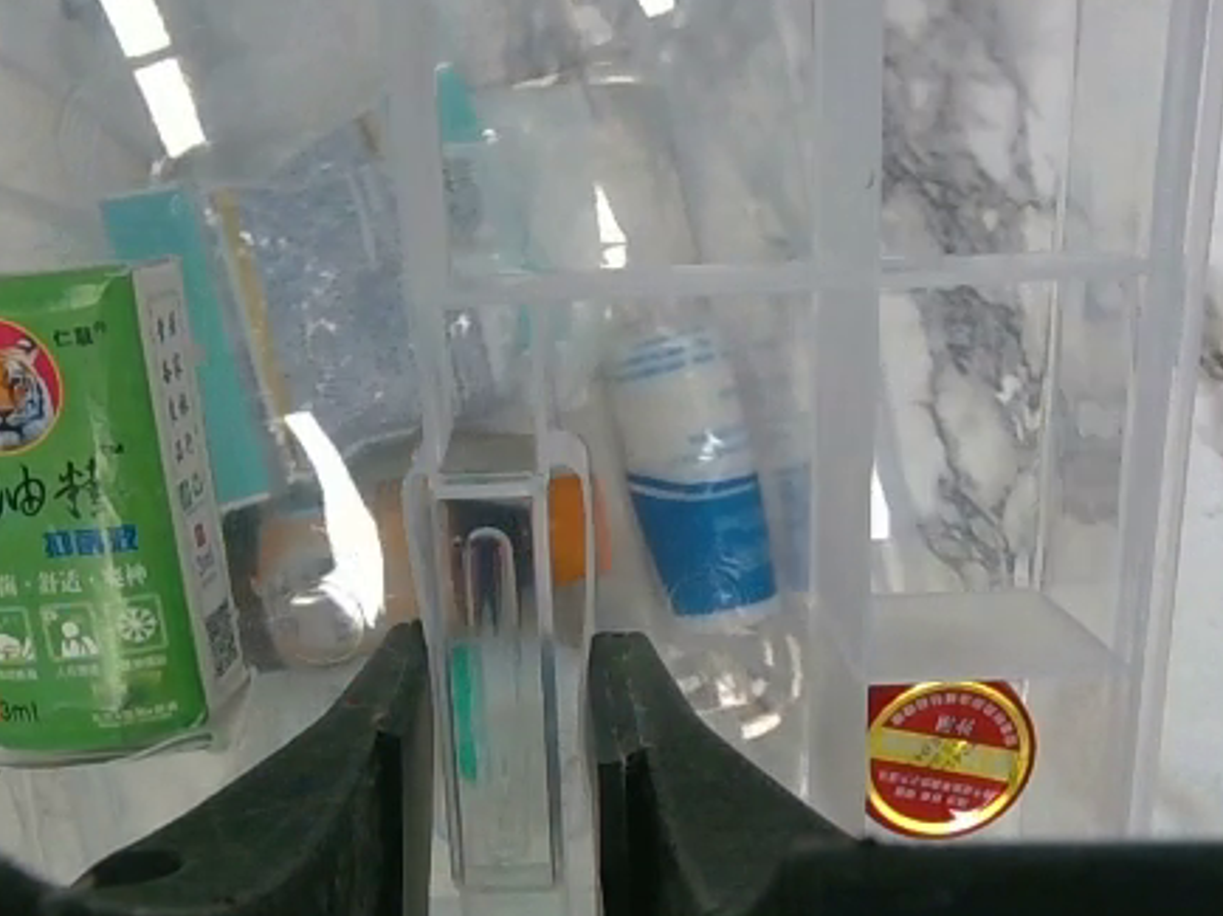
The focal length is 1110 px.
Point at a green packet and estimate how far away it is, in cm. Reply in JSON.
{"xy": [38, 410], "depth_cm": 12.2}
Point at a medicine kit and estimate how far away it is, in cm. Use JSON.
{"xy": [300, 240], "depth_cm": 29.9}
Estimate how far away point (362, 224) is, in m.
0.302
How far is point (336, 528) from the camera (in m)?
0.308
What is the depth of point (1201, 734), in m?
0.335
